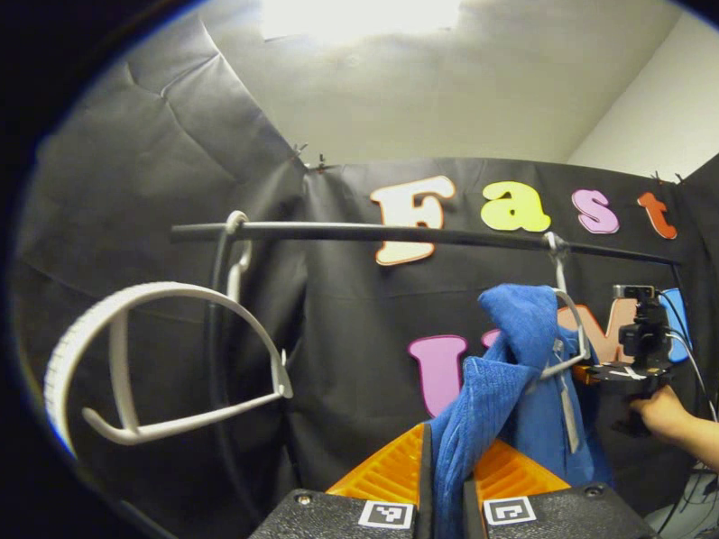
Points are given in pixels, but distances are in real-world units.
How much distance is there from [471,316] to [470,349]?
0.309ft

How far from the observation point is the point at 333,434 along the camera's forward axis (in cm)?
57.7

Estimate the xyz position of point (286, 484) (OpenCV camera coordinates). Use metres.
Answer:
(-0.223, 0.549, 0.483)

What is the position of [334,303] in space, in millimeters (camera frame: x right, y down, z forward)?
(-67, 97, 742)

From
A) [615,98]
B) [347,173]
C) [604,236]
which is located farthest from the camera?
[615,98]

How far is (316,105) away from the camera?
1714 millimetres

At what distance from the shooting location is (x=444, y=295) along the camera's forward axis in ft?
2.32

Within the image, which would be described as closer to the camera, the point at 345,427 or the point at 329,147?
the point at 345,427

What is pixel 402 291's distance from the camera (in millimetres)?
735

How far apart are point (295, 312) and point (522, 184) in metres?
0.85

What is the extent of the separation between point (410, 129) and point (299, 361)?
1945 mm

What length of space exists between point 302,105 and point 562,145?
2089 millimetres

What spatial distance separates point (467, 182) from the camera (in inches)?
34.45

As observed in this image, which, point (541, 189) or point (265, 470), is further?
point (541, 189)

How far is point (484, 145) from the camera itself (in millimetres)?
1949

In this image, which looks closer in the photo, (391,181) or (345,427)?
(345,427)

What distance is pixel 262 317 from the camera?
0.61 m

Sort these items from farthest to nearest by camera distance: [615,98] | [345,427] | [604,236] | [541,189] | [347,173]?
[615,98] → [347,173] → [541,189] → [604,236] → [345,427]

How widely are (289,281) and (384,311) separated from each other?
25.8 centimetres

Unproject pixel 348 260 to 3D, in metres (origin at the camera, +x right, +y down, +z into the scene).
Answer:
(-0.031, -0.030, 0.800)

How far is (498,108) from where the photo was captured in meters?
1.61

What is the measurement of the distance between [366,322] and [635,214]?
1086 mm

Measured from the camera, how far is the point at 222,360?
0.18m
